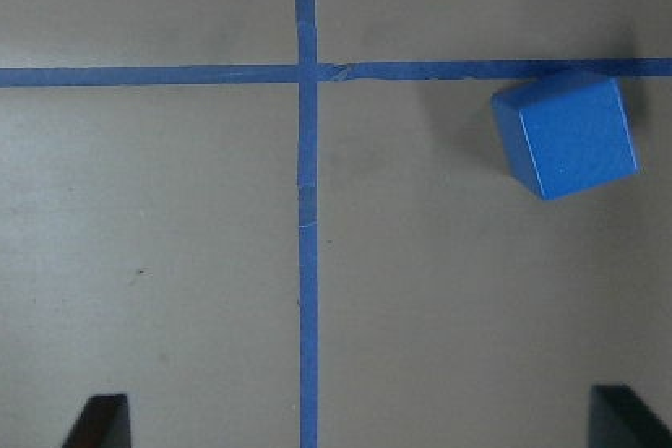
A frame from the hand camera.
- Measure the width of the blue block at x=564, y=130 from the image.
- ~6.2 cm
